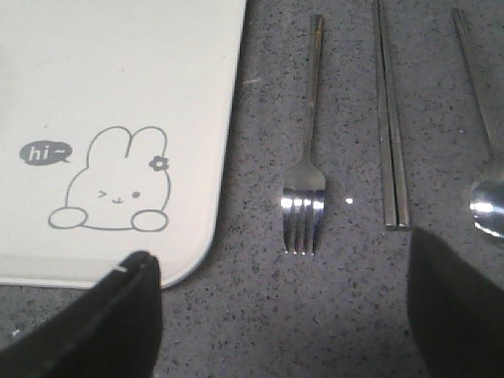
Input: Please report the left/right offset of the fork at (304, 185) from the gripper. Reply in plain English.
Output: Should be 1.1cm right.
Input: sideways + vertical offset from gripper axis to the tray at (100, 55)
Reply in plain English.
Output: Needs 13.0cm left and 1.0cm up to point at the tray.
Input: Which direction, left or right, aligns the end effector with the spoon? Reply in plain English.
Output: From what I can see, right.
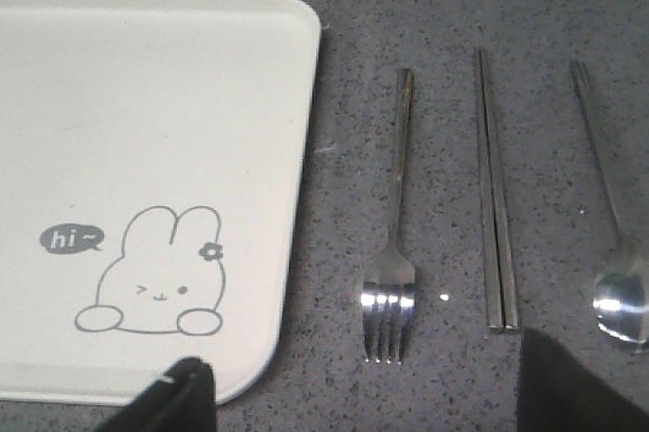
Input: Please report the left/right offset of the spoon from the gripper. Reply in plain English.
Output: Should be 12.2cm right.
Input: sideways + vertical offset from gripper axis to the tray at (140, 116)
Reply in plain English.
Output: Needs 13.0cm left and 1.1cm up to point at the tray.
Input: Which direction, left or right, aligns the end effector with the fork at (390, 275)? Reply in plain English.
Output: From what I can see, right.
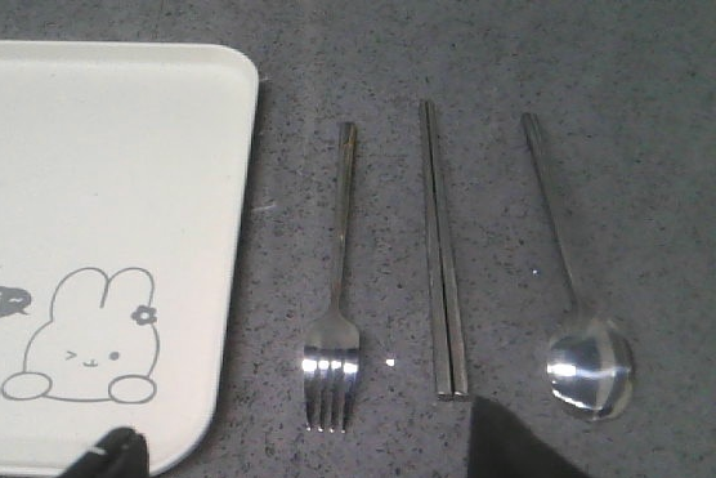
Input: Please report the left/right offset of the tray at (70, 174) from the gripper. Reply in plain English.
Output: Should be 13.0cm left.
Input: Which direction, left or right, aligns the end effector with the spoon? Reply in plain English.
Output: From what I can see, right.
